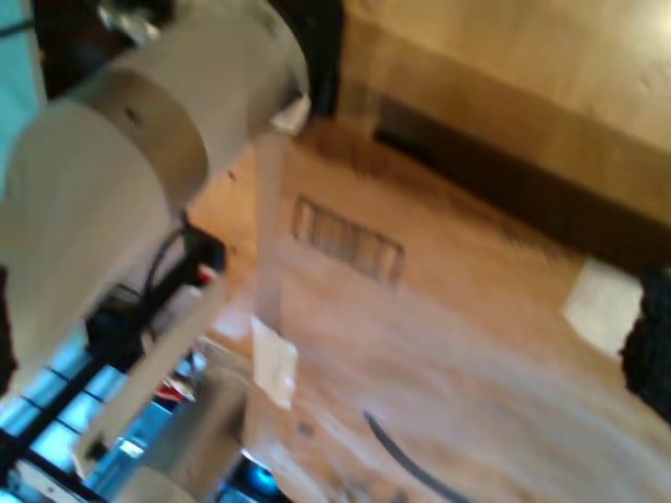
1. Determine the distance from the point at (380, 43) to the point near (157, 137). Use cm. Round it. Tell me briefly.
16 centimeters
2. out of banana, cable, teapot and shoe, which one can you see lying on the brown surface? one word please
cable
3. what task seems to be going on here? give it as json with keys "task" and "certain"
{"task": "unclear, maybe a robot arm moving over a cluttered work area", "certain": false}
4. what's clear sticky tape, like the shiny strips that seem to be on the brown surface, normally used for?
it's normally used to stick things together or seal packages shut.
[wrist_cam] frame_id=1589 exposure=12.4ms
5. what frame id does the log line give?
frame id 1589
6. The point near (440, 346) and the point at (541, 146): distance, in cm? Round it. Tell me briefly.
Approximately 15 centimeters.
